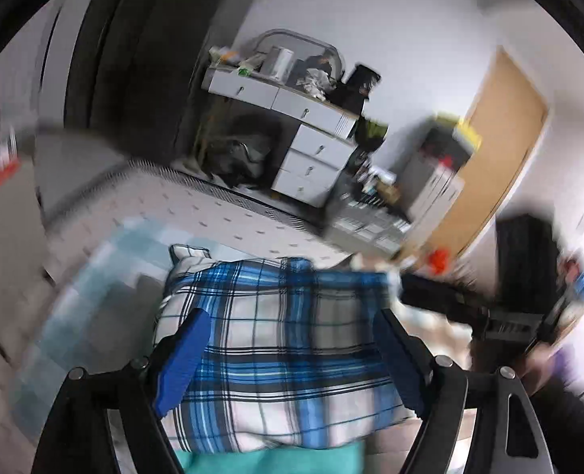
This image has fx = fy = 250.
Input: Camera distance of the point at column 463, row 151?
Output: 1.243 m
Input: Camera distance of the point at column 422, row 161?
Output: 1.423 m
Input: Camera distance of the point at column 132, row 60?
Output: 1.019 m
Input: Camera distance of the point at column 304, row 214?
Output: 1.476 m
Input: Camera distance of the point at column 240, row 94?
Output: 1.129 m
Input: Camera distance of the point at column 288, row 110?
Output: 1.164 m
